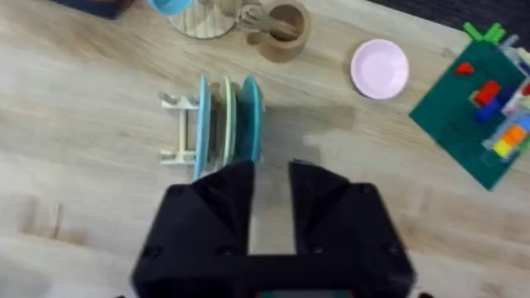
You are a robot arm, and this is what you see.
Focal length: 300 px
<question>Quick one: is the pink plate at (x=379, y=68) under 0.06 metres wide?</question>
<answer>no</answer>
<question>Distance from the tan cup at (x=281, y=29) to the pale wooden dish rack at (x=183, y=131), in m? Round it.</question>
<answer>0.17</answer>
